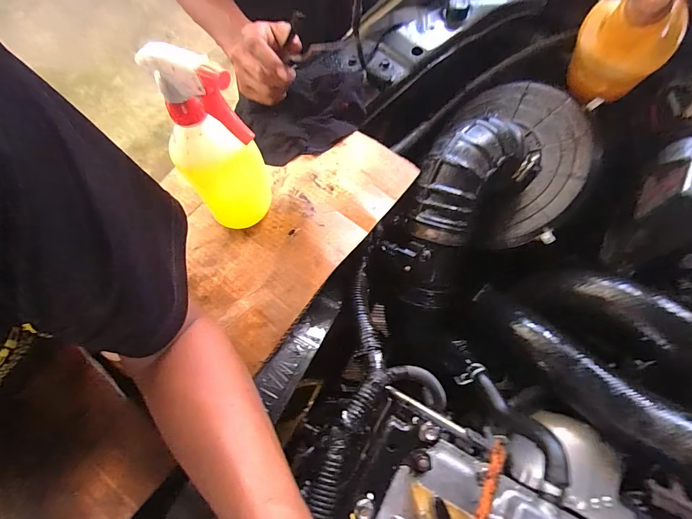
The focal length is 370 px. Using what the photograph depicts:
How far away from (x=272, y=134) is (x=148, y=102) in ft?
6.20

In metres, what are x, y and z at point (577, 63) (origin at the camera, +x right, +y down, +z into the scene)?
(0.253, -0.214, 0.408)

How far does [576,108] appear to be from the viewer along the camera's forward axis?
0.47 m

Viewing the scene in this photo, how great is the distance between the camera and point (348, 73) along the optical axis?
0.48 metres

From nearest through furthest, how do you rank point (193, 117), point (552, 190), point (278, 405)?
point (193, 117) < point (278, 405) < point (552, 190)

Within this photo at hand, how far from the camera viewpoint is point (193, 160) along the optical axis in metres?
0.35

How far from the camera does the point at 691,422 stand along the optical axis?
0.36 metres

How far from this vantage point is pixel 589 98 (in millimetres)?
466

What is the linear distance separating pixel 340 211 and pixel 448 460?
0.28m

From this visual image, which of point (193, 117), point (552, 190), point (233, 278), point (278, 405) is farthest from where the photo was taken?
point (552, 190)

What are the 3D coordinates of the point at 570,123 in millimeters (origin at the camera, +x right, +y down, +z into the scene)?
(282, -172, 472)

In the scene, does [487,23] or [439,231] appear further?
[487,23]

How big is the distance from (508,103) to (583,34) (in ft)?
0.46

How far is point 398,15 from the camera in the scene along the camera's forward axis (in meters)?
0.58

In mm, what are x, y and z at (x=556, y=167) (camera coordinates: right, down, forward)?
(265, -115, 471)

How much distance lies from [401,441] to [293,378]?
12.0cm

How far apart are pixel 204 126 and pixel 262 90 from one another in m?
0.16

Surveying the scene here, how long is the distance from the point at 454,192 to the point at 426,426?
25.0 centimetres

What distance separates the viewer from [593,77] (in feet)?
1.36

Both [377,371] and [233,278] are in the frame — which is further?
[233,278]

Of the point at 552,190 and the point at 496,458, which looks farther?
the point at 552,190

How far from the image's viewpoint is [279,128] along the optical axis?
1.564 feet

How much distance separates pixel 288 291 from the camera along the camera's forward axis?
0.40 m
